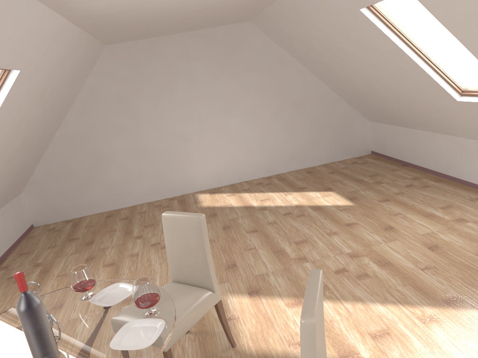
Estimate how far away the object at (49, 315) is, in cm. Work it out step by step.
Endpoints: (31, 281), (60, 338)
True size ≈ 30.2 cm
Apparent size = √((60 - 31)² + (338 - 281)²) = 64 px
Focal length ≈ 410 px
Distance = focal length · true size / apparent size = 410 · 30.2 / 64 = 193.5 cm
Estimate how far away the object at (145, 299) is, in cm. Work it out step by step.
Endpoints: (145, 275), (145, 317)
True size ≈ 20.8 cm
Apparent size = 317 - 275 = 42 px
Distance = focal length · true size / apparent size = 410 · 20.8 / 42 = 203.0 cm
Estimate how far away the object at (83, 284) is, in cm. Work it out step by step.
Endpoints: (82, 264), (82, 300)
True size ≈ 20.5 cm
Apparent size = 300 - 264 = 36 px
Distance = focal length · true size / apparent size = 410 · 20.5 / 36 = 233.5 cm
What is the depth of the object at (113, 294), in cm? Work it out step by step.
Endpoints: (94, 304), (131, 284)
True size ≈ 23.7 cm
Apparent size = √((131 - 94)² + (304 - 284)²) = 42 px
Distance = focal length · true size / apparent size = 410 · 23.7 / 42 = 231.4 cm
